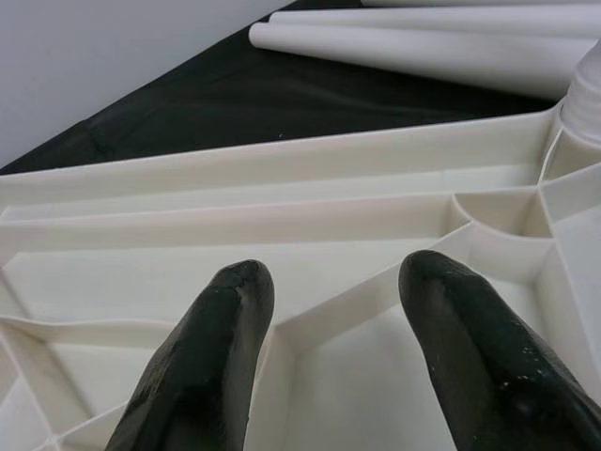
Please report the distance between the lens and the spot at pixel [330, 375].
It's about 130 millimetres away.

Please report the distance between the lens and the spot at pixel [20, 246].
It's about 238 millimetres away.

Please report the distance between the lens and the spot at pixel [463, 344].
It's about 67 millimetres away.

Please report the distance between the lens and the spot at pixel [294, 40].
It's about 369 millimetres away.

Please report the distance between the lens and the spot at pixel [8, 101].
It's about 350 millimetres away.

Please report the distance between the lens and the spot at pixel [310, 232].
It's about 172 millimetres away.

